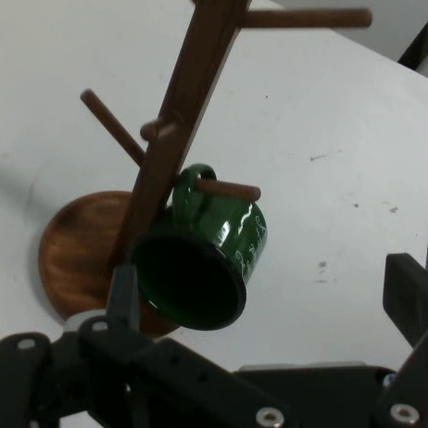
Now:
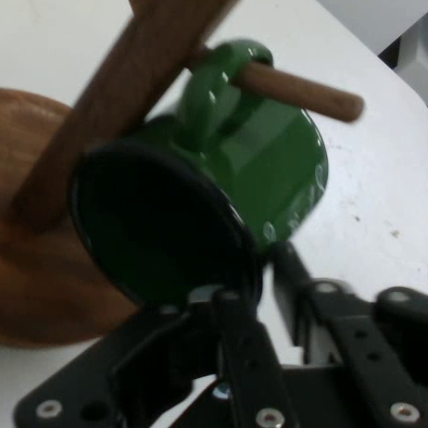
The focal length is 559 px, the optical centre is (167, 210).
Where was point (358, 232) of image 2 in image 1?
[358, 217]
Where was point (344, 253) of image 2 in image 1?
[345, 236]
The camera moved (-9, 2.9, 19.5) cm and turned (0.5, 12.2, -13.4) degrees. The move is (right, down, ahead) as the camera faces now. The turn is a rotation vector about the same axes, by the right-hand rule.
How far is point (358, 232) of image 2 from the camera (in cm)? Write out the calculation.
Match in image 1: (358, 217)
Lens distortion: small
Without the rotation = (358, 217) rotated by (-0.5, -12.2, 13.4) degrees = (226, 250)
Disparity in x = 226 - 358 = -132 px
Pixels from centre = 226 - 167 = 59 px
Depth = (focal length · move right - pixels from centre · move ahead) / disparity = (559 · (-9) - 59 · 19.5) / (-132) = (-5031 - 1150.5) / (-132) = -6181.5 / (-132) = 46.8 cm
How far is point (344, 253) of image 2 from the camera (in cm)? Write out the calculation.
Match in image 1: (345, 236)
Lens distortion: small
Without the rotation = (345, 236) rotated by (-0.5, -12.2, 13.4) degrees = (211, 265)
Disparity in x = 211 - 344 = -133 px
Pixels from centre = 211 - 167 = 44 px
Depth = (focal length · move right - pixels from centre · move ahead) / disparity = (559 · (-9) - 44 · 19.5) / (-133) = (-5031 - 858) / (-133) = -5889 / (-133) = 44.3 cm
